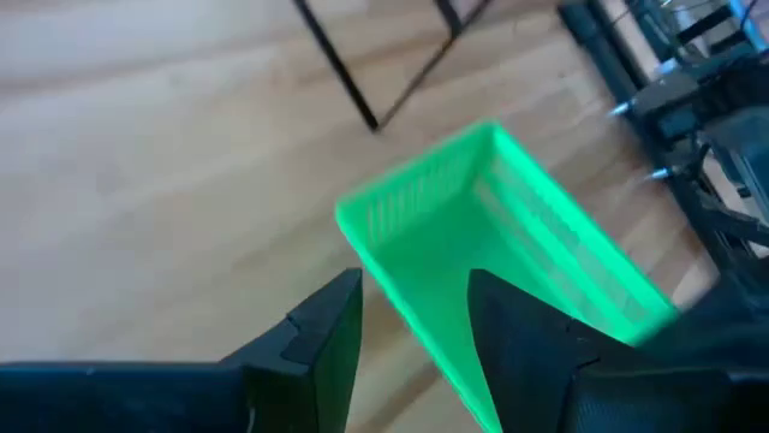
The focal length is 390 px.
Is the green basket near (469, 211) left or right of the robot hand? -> Right
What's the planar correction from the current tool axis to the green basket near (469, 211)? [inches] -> 2.5 in to the right and 2.3 in down
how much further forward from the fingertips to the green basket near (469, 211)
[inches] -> Approx. 9.4 in
